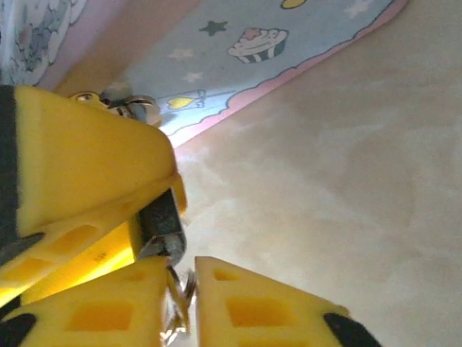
<question>Give me the fingertip distance to the padlock near (158,230). (in mm) Roughly is fine.</question>
<answer>Around 13 millimetres, I'd say.</answer>
